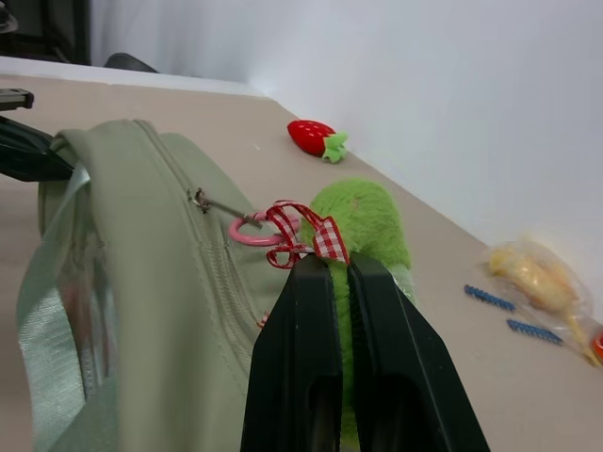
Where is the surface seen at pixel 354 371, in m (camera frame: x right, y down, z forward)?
(0.012, 0.028, 0.073)

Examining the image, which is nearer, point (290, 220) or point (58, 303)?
point (290, 220)

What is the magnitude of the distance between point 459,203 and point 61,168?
1.920ft

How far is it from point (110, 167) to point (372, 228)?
0.130 metres

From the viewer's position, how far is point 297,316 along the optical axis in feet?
0.221

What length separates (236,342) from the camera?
0.369 ft

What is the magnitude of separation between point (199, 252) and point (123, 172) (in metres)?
0.065

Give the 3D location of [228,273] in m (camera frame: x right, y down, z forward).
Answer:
(-0.023, 0.016, 0.127)

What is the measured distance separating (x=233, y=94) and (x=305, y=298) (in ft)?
2.886

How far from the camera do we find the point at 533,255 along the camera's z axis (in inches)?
19.54

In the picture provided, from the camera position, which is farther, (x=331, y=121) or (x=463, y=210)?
(x=331, y=121)

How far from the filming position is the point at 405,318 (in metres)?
0.068

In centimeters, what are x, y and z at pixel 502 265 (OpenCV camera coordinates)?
(28.1, 5.1, 50.0)

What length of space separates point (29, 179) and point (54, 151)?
0.022 m

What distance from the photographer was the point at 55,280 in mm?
213

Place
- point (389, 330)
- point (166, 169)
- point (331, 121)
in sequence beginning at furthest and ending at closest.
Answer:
1. point (331, 121)
2. point (166, 169)
3. point (389, 330)

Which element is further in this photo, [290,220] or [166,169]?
[166,169]

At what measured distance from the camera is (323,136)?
681 mm

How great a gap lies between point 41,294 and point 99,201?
0.099 metres

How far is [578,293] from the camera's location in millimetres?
467

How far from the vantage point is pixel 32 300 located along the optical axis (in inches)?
8.15

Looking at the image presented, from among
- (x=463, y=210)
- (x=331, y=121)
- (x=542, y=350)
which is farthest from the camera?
(x=331, y=121)

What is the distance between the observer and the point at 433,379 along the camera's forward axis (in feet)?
0.198
